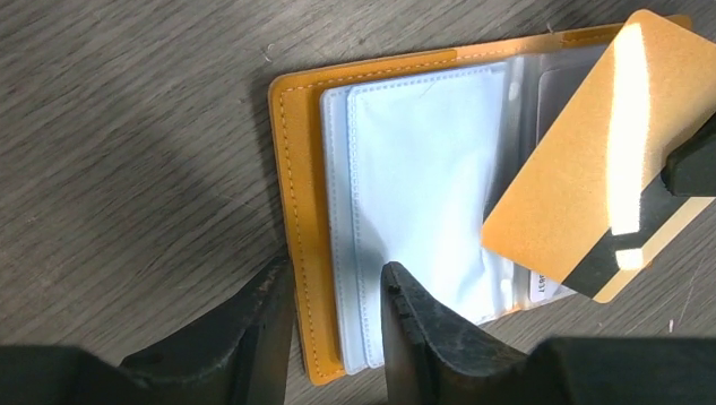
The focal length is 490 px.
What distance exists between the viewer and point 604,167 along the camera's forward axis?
15.0cm

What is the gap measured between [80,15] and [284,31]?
0.155 feet

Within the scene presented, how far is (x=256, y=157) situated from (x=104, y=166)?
0.038 m

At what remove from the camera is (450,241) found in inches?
6.53

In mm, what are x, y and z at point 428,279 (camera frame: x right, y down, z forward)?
(24, 26, 168)

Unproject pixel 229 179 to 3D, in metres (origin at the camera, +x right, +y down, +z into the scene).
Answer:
(-0.036, -0.006, 0.134)

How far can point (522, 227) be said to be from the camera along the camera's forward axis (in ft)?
0.538

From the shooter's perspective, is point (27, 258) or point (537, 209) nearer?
point (27, 258)

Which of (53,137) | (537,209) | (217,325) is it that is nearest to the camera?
(217,325)

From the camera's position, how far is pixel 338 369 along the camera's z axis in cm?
16.9

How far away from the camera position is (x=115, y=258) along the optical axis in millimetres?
128

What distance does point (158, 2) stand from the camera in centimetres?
11.3

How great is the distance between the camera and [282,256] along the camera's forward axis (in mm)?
142

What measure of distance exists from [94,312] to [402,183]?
9.5 centimetres

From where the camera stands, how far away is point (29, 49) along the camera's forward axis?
0.347 ft

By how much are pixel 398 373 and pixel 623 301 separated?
0.584 feet

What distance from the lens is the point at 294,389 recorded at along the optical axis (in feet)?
0.549

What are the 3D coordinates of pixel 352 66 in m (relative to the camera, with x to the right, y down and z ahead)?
(-0.002, -0.037, 0.135)

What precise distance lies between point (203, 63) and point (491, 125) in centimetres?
8.9

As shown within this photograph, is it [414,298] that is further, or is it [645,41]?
[645,41]

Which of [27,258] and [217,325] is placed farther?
[27,258]

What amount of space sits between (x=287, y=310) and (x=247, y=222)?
0.030 m

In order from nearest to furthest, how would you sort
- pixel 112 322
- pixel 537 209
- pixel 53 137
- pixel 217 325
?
pixel 217 325, pixel 53 137, pixel 112 322, pixel 537 209
